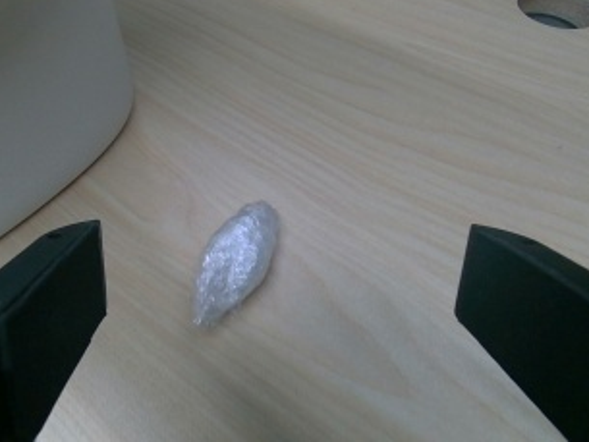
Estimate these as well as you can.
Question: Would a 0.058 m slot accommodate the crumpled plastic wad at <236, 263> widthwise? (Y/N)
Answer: Y

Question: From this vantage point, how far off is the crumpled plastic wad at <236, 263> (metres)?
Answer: The crumpled plastic wad at <236, 263> sits about 0.164 m away.

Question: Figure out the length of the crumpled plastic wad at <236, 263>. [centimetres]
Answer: I'd say 5.7 cm.

